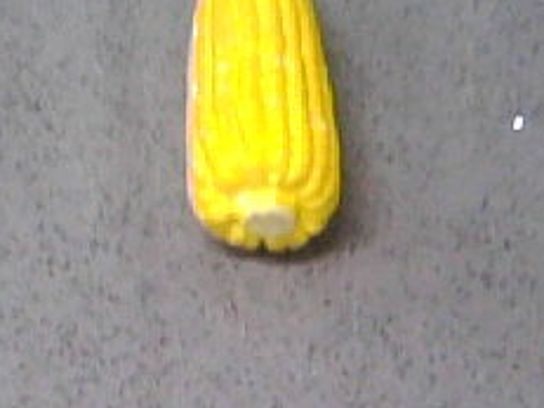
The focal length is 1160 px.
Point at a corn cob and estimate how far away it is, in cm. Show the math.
Pixel: (264, 83)
Endpoints: (187, 83), (333, 83)
Size in pixels = 333 − 187 = 146 px
Real size ≈ 5.0 cm
Depth = focal length × real size / size in pixels = 1160 × 5.0 / 146 = 39.7 cm
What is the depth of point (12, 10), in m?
0.494
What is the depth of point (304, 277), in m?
0.386
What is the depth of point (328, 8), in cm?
48.9
